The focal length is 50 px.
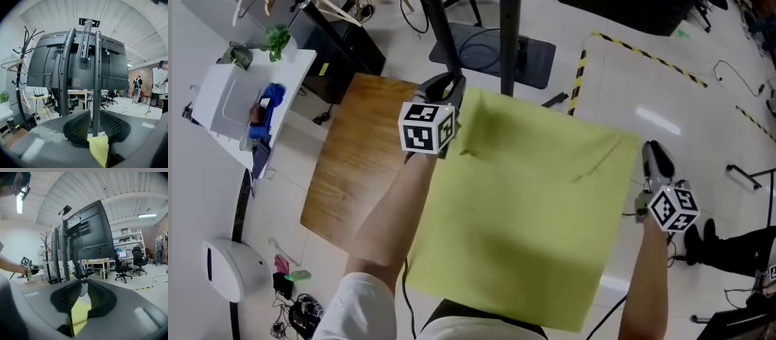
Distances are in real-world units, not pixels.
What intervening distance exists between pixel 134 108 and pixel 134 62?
3.144m

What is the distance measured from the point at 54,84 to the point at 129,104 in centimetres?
309.7

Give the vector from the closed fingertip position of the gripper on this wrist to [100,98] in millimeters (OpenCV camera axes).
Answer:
(72, 35, 177)

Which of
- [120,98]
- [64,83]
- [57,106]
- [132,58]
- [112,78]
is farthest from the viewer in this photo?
[120,98]

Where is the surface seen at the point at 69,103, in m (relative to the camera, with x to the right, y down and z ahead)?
(-0.357, 0.468, 1.140)

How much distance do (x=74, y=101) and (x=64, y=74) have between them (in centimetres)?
101.3

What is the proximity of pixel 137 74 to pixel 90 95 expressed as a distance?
147.28 inches

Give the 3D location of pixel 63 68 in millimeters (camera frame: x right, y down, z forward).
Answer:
(-119, -86, 273)

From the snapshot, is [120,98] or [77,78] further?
[120,98]

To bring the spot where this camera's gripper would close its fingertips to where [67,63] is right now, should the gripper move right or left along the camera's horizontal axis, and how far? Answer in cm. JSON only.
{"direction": "left", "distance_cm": 12.7}

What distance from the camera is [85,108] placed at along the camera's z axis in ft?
5.902

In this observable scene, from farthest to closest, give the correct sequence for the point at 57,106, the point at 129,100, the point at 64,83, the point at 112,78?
the point at 129,100 → the point at 57,106 → the point at 112,78 → the point at 64,83

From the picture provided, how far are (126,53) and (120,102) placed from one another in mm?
2794

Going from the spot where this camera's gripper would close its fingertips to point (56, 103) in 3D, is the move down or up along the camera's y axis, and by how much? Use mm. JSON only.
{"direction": "down", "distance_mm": 391}

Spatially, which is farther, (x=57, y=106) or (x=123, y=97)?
(x=123, y=97)

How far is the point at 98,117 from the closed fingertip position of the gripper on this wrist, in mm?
245

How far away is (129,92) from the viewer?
2.860 meters

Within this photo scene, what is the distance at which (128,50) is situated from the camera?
1.440m

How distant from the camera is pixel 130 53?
1.694m

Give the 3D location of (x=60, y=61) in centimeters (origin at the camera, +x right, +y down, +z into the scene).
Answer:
(-15.1, -13.9, 29.5)

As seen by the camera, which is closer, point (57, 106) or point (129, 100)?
point (57, 106)

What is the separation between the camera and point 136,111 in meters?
1.114

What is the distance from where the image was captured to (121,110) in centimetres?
149.8

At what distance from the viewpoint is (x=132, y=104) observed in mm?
1728

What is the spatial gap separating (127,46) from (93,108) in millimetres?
2795

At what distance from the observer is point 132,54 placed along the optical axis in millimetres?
1693

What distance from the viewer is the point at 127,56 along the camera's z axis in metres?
2.020
